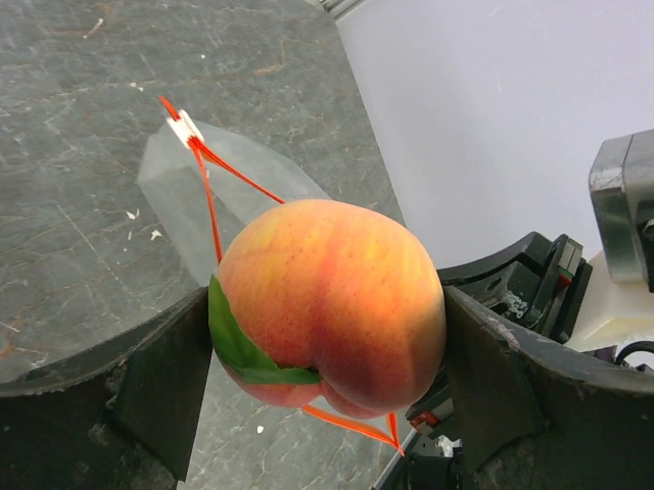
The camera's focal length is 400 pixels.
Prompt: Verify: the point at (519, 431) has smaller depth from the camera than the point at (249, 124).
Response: Yes

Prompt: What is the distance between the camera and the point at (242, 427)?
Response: About 35.8 cm

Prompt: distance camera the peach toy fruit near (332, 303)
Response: About 10.4 cm

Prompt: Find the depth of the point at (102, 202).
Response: About 31.2 cm

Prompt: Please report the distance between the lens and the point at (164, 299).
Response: About 33.1 cm

